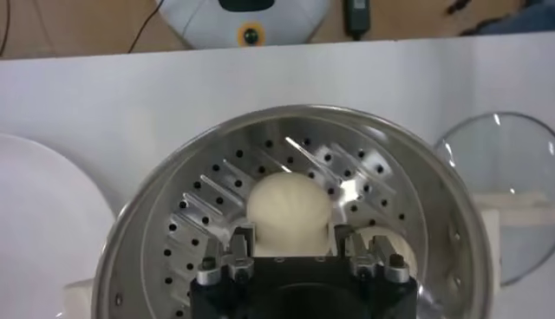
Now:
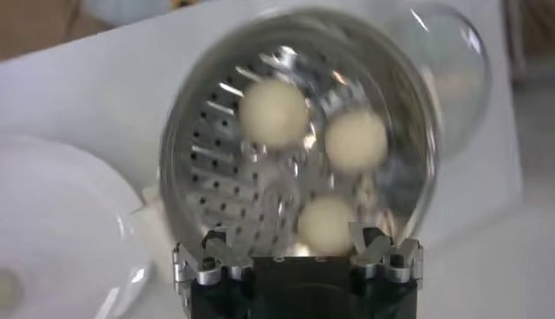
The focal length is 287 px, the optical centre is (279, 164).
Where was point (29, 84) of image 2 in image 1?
[51, 90]
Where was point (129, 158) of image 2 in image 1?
[125, 189]
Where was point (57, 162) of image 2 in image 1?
[51, 174]
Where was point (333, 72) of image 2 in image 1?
[368, 173]
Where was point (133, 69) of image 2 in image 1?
[157, 100]
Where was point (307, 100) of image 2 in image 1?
[327, 197]
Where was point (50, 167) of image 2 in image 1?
[42, 178]
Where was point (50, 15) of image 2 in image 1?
[130, 15]
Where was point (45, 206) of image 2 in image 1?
[24, 216]
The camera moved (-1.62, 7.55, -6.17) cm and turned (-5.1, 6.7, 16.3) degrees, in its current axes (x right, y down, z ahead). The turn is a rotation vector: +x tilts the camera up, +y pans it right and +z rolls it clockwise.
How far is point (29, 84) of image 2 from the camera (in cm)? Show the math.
Same point in image 1: (51, 90)
Lens distortion: small
Without the rotation = (51, 90) rotated by (5.1, -6.7, -16.3) degrees = (-32, 134)
Parallax in x = -32 - 29 = -61 px
Pixels from centre = -32 - 279 = -311 px
Depth = (focal length · move right - pixels from centre · move ahead) / parallax = (287 · (-1.62) - (-311) · (-6.17)) / (-61) = (-464.94 - 1918.87) / (-61) = -2383.81 / (-61) = 39.1 cm
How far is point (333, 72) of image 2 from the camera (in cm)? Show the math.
Same point in image 1: (368, 173)
Lens distortion: small
Without the rotation = (368, 173) rotated by (5.1, -6.7, -16.3) degrees = (328, 128)
Parallax in y = 128 - 72 = 56 px
Pixels from centre = 128 - 164 = -36 px
Depth = (focal length · move down - pixels from centre · move ahead) / parallax = (287 · 7.55 - (-36) · (-6.17)) / 56 = (2166.85 - 222.12) / 56 = 1944.73 / 56 = 34.7 cm
